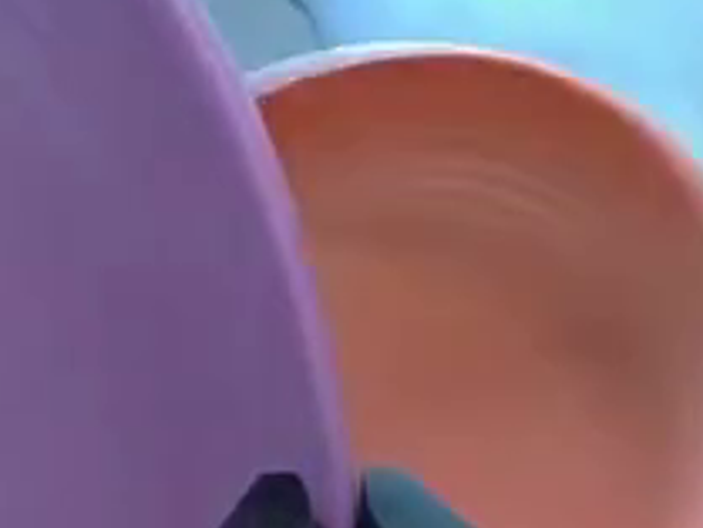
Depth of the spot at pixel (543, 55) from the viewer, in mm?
1612 millimetres
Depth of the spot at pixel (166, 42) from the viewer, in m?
0.102 metres
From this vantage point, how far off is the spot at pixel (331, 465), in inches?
3.7 inches
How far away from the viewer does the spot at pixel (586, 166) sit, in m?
0.237 metres
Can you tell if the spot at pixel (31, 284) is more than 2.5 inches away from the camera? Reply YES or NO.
YES
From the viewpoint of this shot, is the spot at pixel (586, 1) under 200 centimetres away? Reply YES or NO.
YES
